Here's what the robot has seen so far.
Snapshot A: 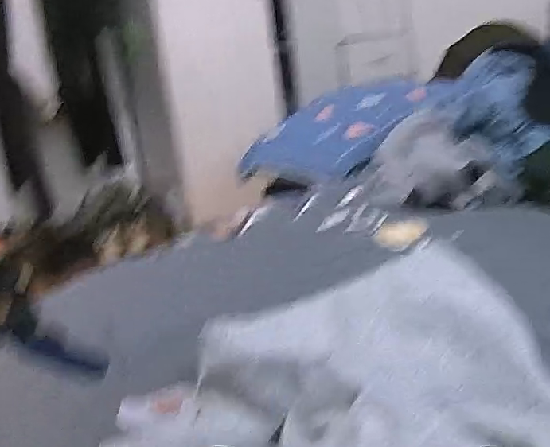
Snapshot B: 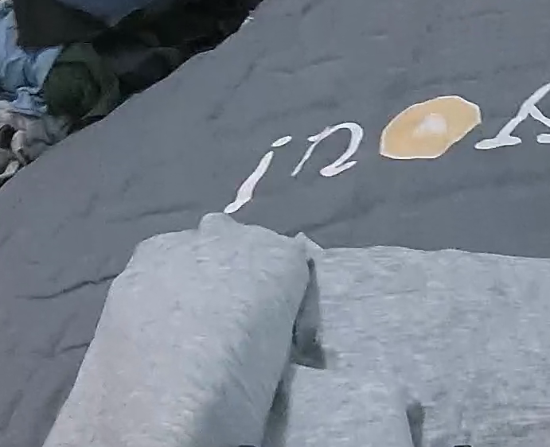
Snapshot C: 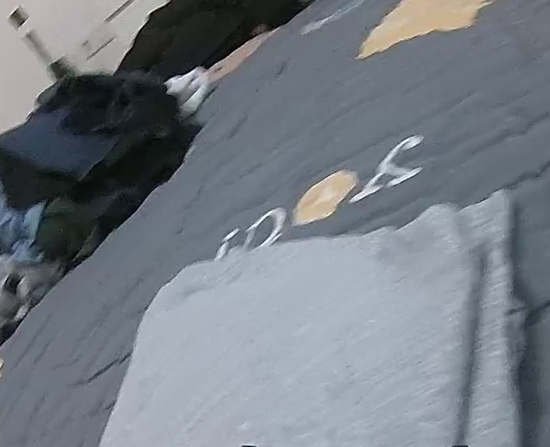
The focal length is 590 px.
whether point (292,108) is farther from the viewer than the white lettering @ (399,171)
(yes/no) Yes
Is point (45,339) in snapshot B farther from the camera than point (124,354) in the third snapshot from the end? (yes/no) No
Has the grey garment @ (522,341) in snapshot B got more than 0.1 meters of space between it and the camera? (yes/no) Yes
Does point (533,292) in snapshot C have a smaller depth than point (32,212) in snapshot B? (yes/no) Yes
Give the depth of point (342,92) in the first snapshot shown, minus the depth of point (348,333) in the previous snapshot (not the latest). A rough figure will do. 1.3 meters
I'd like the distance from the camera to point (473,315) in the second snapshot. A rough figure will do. About 0.2 meters
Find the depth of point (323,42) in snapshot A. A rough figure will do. About 2.3 meters
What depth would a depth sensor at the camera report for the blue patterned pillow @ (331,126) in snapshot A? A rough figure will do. About 1.4 meters
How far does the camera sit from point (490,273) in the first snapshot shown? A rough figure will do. About 0.6 meters
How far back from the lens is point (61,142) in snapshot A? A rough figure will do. About 2.2 meters
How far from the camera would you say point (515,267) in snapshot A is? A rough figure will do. About 0.6 meters
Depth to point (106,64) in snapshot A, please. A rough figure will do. About 2.0 meters
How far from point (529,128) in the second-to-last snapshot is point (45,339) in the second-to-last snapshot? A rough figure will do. About 0.3 meters
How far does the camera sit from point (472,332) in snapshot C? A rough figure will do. About 0.2 meters
